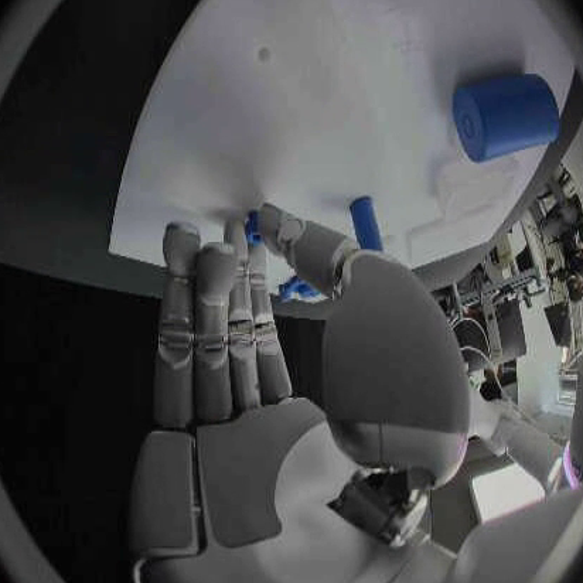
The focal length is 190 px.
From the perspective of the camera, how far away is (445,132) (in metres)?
0.078

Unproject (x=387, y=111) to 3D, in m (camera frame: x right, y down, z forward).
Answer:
(0.048, -0.074, 0.073)

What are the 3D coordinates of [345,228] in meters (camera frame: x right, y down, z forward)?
(0.050, -0.047, 0.167)

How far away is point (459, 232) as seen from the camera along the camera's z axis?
7.36 inches

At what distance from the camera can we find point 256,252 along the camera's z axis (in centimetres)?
12.8

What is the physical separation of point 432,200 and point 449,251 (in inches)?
6.86

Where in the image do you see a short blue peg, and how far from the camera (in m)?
(365, 222), 0.115 m

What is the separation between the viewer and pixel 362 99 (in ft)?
0.223

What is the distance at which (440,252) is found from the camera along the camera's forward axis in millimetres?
251

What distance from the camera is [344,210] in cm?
14.2

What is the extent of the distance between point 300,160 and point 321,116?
0.024 meters

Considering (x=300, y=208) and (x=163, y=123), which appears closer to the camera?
(x=163, y=123)

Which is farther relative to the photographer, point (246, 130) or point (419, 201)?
point (419, 201)

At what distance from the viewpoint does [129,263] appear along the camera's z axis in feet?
0.587

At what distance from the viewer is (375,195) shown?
5.14 inches

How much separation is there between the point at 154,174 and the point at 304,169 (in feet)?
0.285

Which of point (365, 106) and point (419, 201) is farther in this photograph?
point (419, 201)
